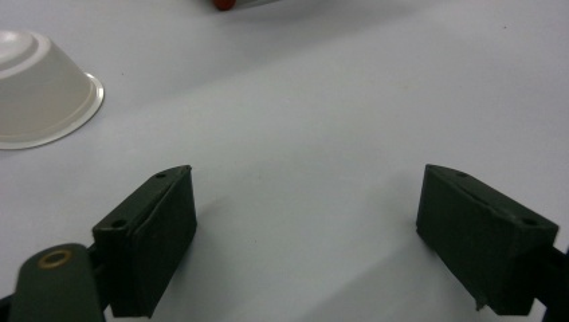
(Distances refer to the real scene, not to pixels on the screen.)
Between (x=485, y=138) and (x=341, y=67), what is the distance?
7.7 centimetres

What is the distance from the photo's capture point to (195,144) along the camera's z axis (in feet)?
0.40

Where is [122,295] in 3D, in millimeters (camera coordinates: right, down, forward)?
(-34, 28, 60)

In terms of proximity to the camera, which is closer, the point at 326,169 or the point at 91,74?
the point at 326,169

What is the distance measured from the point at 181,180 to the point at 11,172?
0.09m

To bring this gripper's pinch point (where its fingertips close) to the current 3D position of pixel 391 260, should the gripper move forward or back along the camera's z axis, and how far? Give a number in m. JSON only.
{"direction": "back", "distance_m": 0.019}

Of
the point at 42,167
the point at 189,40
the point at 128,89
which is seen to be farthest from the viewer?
the point at 189,40

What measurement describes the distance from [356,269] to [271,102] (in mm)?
84

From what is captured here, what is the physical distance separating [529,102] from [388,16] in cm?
10.0

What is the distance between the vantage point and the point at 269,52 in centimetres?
16.6

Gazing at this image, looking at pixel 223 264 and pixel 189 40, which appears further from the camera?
pixel 189 40

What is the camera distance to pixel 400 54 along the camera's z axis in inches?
6.61

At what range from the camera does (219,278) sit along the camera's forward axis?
90 millimetres

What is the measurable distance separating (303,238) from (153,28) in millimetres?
162

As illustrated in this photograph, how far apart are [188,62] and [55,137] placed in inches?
2.86

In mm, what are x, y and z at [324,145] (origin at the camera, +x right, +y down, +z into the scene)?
(17, -7, 124)

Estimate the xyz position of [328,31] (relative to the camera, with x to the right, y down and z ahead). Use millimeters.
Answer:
(27, -81, 182)

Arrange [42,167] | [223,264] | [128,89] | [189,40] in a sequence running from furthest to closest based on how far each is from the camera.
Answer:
1. [189,40]
2. [128,89]
3. [42,167]
4. [223,264]

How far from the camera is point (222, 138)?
0.410ft

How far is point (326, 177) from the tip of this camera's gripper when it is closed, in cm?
0.7

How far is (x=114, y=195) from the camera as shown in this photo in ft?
0.35

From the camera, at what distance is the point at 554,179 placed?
0.12m

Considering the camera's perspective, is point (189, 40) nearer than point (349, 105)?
No

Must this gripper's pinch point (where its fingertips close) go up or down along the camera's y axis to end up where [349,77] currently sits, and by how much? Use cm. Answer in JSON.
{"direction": "up", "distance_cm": 5.2}

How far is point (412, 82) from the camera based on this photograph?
15.2 cm

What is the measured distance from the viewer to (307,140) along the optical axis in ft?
0.41

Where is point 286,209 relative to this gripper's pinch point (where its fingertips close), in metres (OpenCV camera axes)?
(-0.009, 0.010, -0.009)
